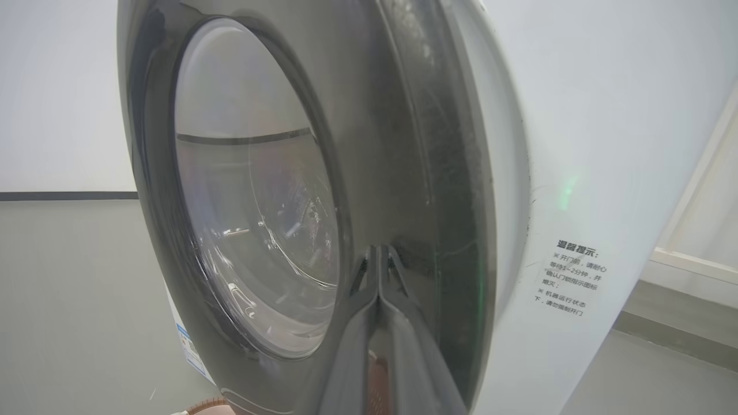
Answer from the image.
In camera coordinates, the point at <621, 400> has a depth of 59 centimetres.
